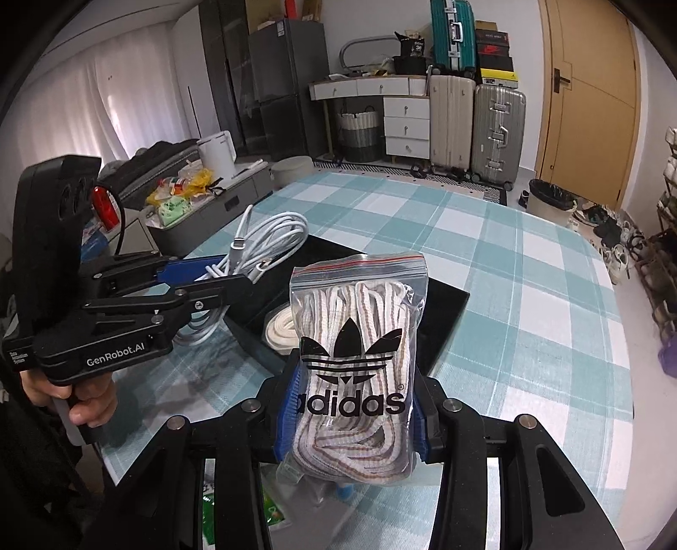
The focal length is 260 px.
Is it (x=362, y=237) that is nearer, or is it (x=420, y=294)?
(x=420, y=294)

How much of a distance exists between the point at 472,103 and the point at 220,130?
2.719 meters

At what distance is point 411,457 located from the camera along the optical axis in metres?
0.076

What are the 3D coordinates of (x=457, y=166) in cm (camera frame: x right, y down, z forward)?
(75.7, -90.6, 159.2)

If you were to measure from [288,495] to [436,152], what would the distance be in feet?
6.451

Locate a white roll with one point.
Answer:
[279,330]

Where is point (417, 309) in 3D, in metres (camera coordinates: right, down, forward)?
(0.032, 0.008, 0.124)

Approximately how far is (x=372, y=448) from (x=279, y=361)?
4.10 inches

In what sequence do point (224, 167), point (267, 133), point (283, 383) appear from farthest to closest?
point (267, 133) > point (224, 167) > point (283, 383)

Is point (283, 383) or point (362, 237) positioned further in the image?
point (362, 237)

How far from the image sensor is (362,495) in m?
0.151

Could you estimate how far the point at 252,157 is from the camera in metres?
2.450

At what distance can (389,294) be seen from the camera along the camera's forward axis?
123 mm

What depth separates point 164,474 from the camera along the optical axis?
0.139 feet

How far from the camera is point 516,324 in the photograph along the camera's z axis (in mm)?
245

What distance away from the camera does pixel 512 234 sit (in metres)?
0.364

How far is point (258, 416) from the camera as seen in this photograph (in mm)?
74
